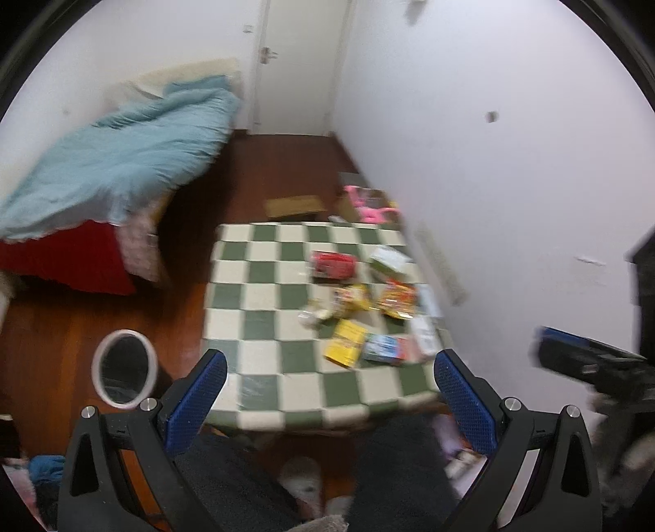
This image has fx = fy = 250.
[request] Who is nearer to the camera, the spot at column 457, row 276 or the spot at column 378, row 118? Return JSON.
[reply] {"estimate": "spot at column 457, row 276"}
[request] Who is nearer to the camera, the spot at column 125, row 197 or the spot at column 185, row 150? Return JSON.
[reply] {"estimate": "spot at column 125, row 197"}
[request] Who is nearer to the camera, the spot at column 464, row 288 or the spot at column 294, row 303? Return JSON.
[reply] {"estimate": "spot at column 294, row 303"}
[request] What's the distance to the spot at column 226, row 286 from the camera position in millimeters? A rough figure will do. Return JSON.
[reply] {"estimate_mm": 583}
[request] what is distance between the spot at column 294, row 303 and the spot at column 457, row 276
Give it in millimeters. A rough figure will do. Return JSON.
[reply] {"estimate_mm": 702}
